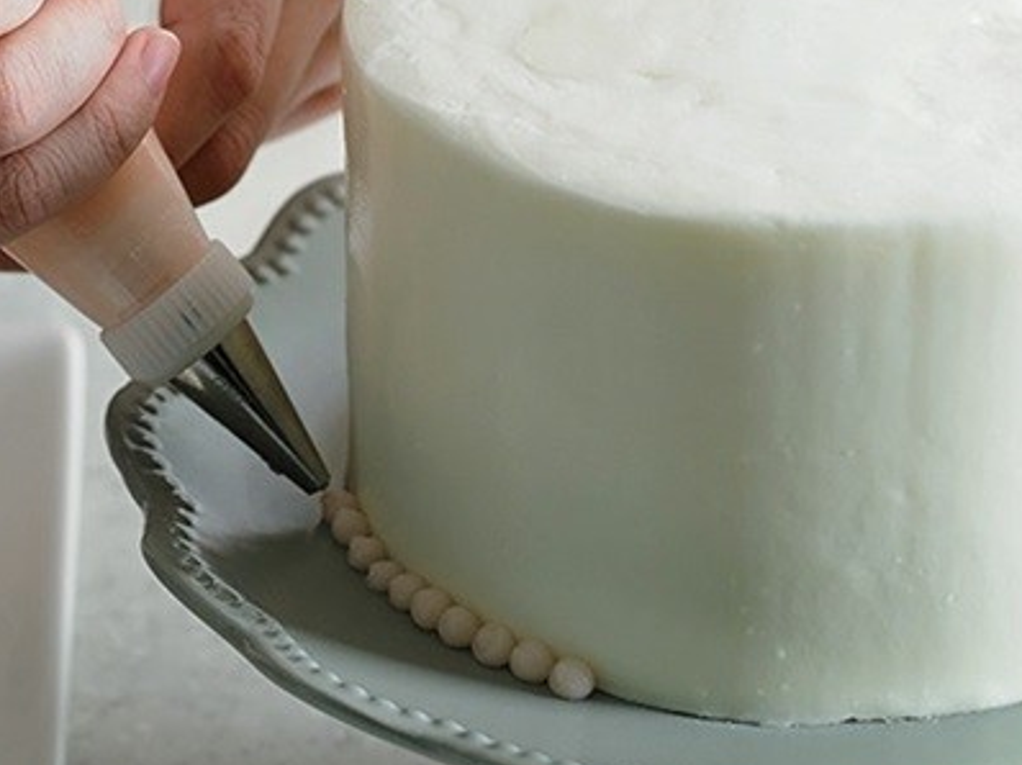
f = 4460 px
how big is the metal piping tip lengthwise
Round it. Don't use digits.

Three centimetres.

Range to the metal piping tip? Round it. Don't use digits.

Eighty centimetres.

